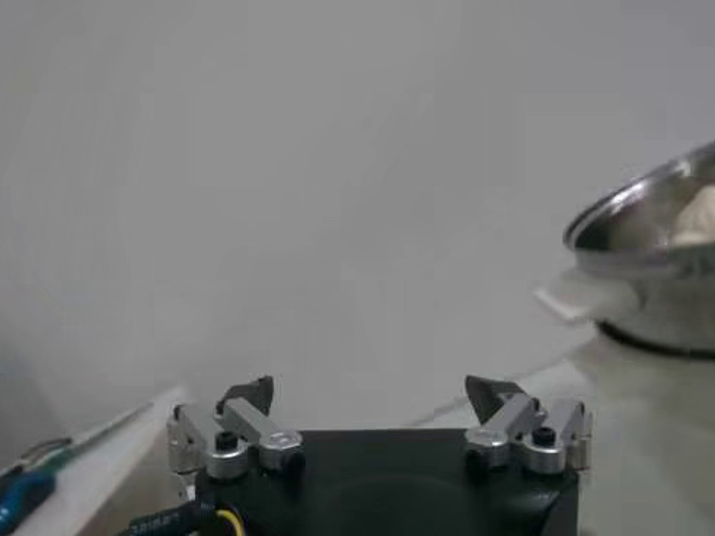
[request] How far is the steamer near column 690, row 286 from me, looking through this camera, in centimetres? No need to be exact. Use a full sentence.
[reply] In camera coordinates, the steamer near column 690, row 286 has a depth of 26 cm.
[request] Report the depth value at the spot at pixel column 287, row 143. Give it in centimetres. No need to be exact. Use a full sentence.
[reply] The estimated depth of the spot at pixel column 287, row 143 from the camera is 64 cm.
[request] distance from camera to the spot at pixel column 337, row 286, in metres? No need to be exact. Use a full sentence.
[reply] The depth of the spot at pixel column 337, row 286 is 0.67 m.
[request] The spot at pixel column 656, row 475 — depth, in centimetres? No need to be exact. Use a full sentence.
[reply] The spot at pixel column 656, row 475 appears at a camera distance of 41 cm.
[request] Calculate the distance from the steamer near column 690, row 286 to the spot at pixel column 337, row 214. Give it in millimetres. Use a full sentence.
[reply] The 3D distance between the steamer near column 690, row 286 and the spot at pixel column 337, row 214 comes to 452 mm.
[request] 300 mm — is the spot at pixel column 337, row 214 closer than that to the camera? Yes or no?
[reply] no
